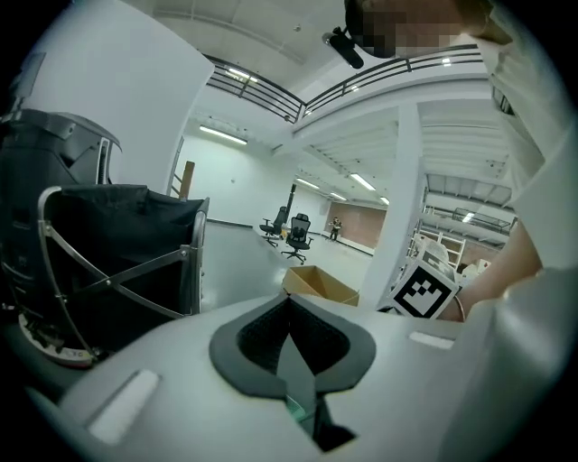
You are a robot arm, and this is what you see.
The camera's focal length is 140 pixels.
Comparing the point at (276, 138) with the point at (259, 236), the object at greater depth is the point at (259, 236).
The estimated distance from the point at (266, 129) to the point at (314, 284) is 2.98 m.
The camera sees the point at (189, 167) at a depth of 1.88 m.
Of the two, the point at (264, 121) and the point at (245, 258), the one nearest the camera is the point at (245, 258).
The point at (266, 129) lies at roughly 2.46 m from the camera.
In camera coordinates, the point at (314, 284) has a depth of 1.50 m.
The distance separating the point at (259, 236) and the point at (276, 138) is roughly 2.41 m.
